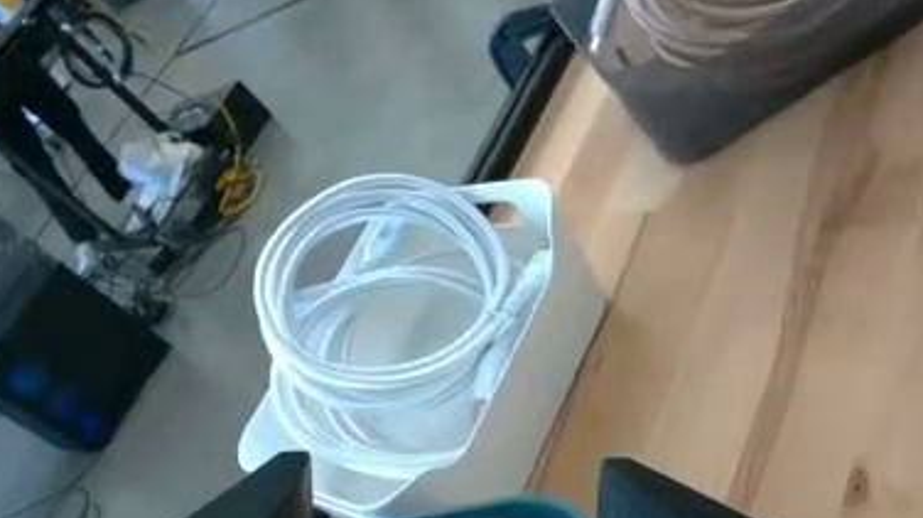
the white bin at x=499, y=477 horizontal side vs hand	right
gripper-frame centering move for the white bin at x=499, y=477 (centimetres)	right 5; down 14
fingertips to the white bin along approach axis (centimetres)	25
